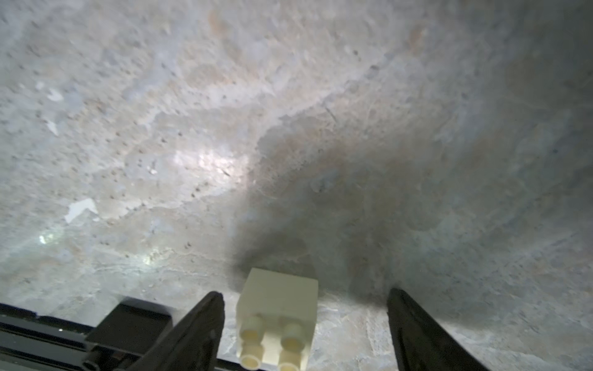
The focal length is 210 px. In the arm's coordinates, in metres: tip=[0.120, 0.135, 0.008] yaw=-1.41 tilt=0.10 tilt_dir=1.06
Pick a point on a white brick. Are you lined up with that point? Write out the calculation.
White brick: pixel (278, 318)
Where the gripper would land: (303, 302)
Gap right in the image: about -0.009 m
Gap up in the image: about 0.009 m (measured in the arm's xy plane; from this camera angle, the point appears below the landing spot)
Image right, in the arm's axes = (cos(yaw), sin(yaw)) = (cos(-1.41), sin(-1.41)) = (0.160, -0.987)
Image up, in the arm's axes = (-sin(yaw), cos(yaw)) = (0.987, 0.160)
Move = gap right * image right + gap up * image up = -0.009 * (0.160, -0.987) + 0.009 * (0.987, 0.160) = (0.007, 0.010) m
New position = tip + move = (0.120, 0.135) + (0.007, 0.010) = (0.127, 0.145) m
Length of the move = sqrt(0.007^2 + 0.010^2) = 0.012 m
Lined up (within 0.02 m)? 0.012 < 0.02, so yes
